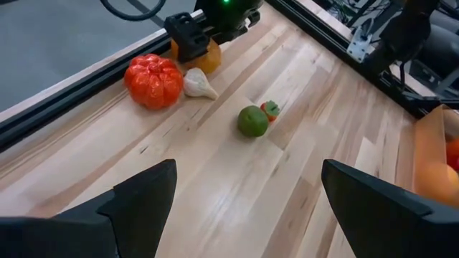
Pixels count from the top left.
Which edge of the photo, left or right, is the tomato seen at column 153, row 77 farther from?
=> right
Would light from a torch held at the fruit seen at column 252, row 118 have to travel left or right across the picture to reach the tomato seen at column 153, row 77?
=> left
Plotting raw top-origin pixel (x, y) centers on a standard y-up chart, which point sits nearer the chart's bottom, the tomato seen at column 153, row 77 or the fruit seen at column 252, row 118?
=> the tomato
